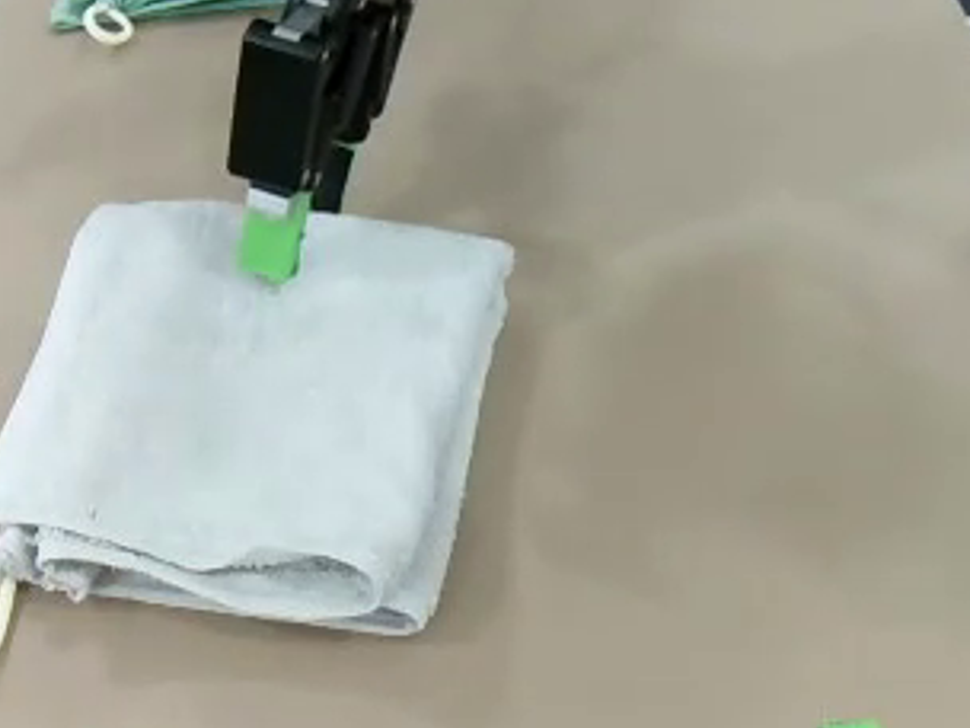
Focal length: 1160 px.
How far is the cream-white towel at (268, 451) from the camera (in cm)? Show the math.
Actual size: about 17.3 cm
Edges: (7, 422), (464, 473)
Size in pixels = sqrt((464 - 7)^2 + (473 - 422)^2) = 460 px
Depth = focal length * actual size / size in pixels = 1160 * 17.3 / 460 = 43.6 cm
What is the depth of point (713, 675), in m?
0.373
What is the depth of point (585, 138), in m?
0.541
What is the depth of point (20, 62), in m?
0.607
